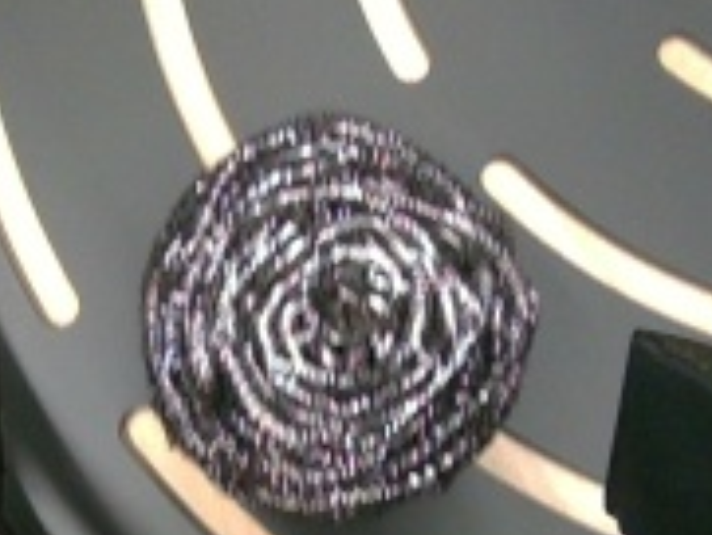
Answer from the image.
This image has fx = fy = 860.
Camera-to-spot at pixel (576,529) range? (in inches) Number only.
6.2
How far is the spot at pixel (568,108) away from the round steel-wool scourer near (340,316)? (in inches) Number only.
3.0
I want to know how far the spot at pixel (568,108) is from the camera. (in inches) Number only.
6.7
